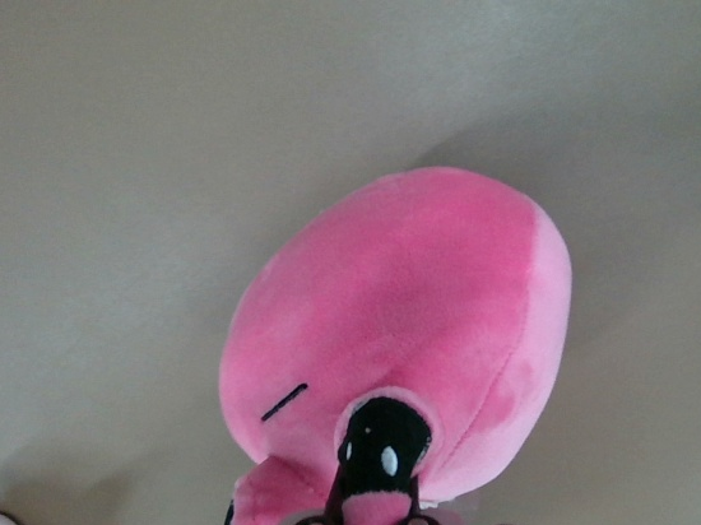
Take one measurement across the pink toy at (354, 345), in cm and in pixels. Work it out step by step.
Actual size ≈ 12.5 cm
Edge pixels: (254, 281), (516, 450)
Apparent size = √((516 - 254)² + (450 - 281)²) = 312 px
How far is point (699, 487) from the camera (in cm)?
35.6
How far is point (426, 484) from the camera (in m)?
0.154
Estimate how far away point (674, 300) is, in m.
0.307
